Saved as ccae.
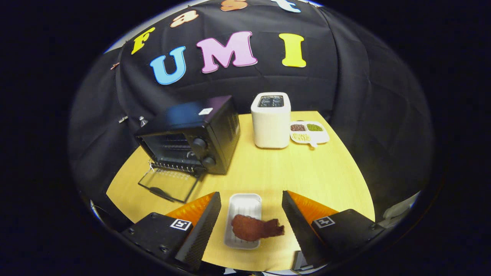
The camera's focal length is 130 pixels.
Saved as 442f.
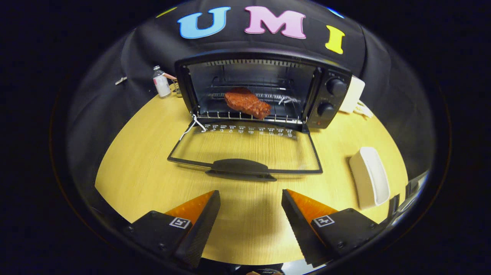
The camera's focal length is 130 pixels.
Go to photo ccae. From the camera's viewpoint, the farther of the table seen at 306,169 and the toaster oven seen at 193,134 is the table.
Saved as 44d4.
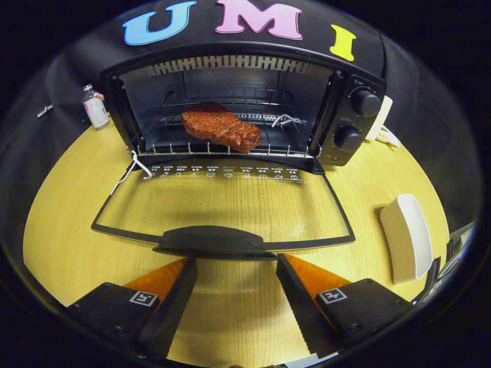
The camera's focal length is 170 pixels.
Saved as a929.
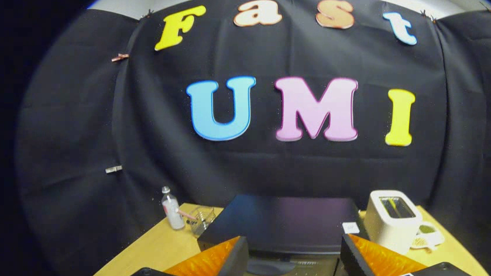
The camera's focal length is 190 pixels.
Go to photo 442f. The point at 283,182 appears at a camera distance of 20.4 cm.
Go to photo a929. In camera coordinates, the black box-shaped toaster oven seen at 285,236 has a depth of 29.4 cm.
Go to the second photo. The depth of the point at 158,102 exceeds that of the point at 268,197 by 22.6 cm.
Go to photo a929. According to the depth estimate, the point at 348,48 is 71.7 cm from the camera.
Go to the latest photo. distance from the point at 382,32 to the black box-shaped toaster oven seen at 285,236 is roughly 112.2 cm
